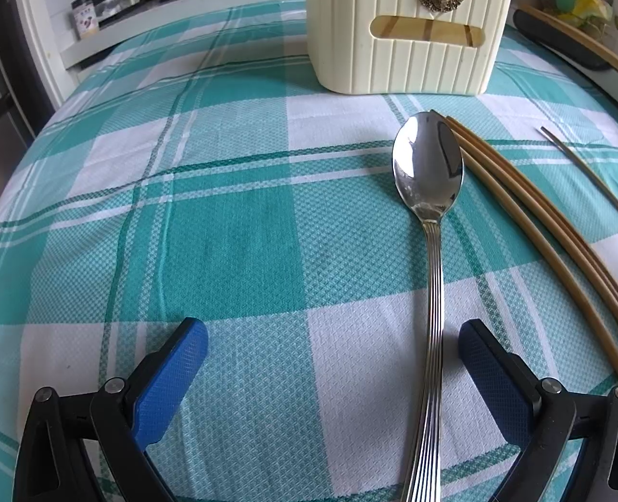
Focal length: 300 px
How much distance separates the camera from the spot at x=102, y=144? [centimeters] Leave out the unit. 20.0
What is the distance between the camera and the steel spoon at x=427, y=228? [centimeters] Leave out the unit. 13.3
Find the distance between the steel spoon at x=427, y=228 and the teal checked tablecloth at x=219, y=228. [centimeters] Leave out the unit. 10.1
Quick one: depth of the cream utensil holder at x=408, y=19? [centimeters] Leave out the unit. 15.2
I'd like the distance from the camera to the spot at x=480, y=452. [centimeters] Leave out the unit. 7.8
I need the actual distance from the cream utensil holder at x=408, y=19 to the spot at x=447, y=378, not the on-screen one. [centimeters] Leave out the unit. 21.7
